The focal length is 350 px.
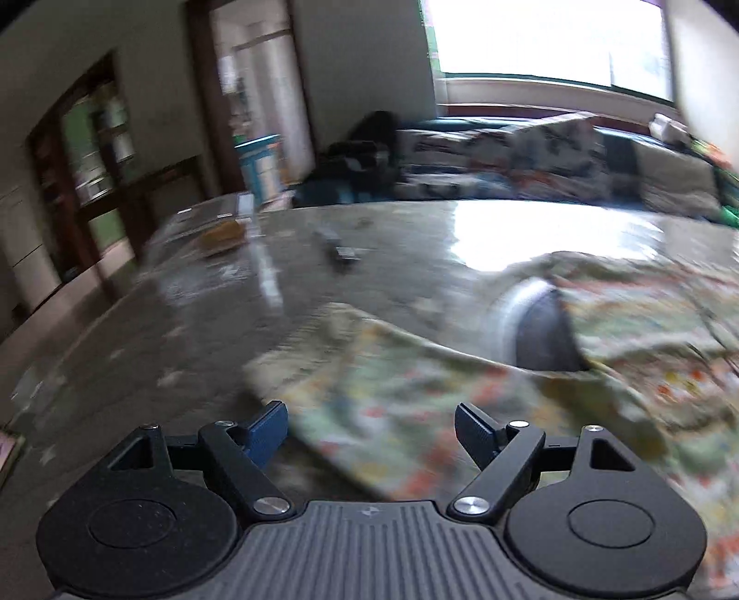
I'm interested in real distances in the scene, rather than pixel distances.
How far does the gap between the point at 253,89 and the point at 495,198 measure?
11.539 ft

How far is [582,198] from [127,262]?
3.733 meters

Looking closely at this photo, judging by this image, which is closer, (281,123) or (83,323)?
(83,323)

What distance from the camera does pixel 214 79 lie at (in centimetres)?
182.4

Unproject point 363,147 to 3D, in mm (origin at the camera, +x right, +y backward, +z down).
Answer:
(-38, -1362, -775)

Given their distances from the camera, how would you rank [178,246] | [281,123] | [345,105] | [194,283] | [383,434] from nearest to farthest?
1. [383,434]
2. [178,246]
3. [194,283]
4. [345,105]
5. [281,123]

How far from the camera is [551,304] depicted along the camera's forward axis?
10.15 inches

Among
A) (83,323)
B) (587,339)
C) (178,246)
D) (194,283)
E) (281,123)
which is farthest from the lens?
(281,123)

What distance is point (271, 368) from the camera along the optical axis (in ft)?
0.762

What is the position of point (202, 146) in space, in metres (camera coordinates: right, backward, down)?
(-1.260, -2.072, -1.326)

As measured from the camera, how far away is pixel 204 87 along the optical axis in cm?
178.9

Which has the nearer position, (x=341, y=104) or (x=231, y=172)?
(x=341, y=104)

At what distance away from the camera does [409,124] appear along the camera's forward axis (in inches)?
67.55

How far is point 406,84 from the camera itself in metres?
1.629

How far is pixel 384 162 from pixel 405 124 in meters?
0.580

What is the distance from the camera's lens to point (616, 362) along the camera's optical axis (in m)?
0.186

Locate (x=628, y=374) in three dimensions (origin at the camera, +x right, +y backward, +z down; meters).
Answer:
(0.167, -0.177, 0.032)

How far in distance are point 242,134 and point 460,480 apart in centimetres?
414.2

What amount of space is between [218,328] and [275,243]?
183mm

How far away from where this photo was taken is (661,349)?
0.185m

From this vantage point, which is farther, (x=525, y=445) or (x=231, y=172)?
(x=231, y=172)

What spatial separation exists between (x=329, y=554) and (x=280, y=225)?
50.8cm

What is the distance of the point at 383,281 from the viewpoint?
0.315m
